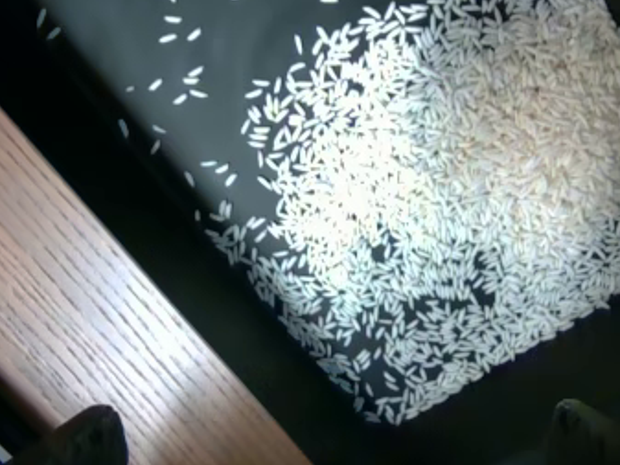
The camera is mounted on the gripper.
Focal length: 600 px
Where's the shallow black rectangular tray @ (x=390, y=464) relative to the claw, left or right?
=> right
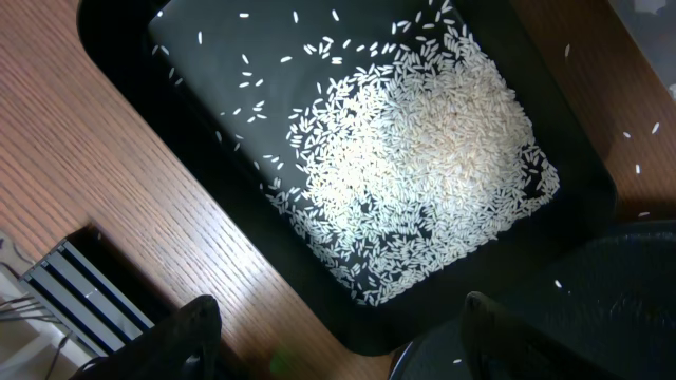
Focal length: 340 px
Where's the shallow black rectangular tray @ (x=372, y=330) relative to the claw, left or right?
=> right
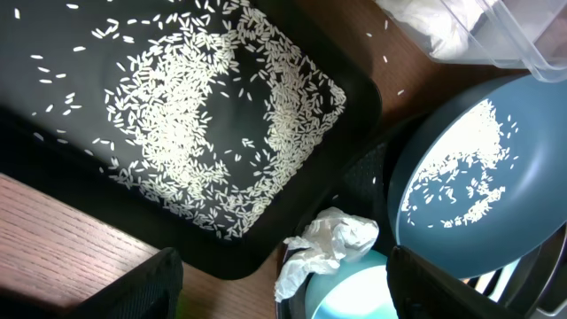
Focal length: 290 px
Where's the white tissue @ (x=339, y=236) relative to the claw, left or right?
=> right
